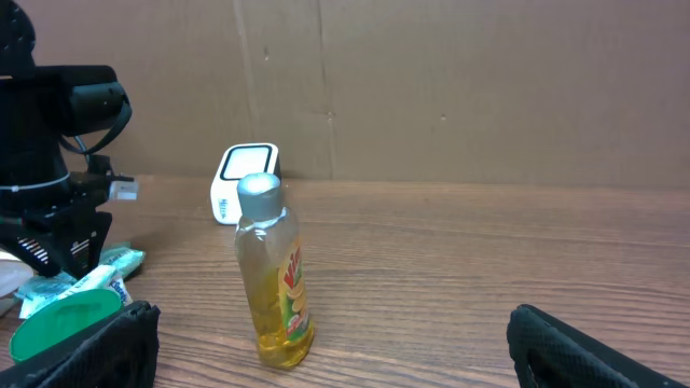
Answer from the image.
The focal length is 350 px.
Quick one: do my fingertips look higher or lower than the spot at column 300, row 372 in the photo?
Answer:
higher
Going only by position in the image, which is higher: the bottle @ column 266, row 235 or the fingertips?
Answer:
the bottle @ column 266, row 235
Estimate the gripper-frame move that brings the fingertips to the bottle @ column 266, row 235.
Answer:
left by 5.4 cm / down by 6.0 cm / forward by 14.1 cm
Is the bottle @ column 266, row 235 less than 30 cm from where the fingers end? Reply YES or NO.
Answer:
YES
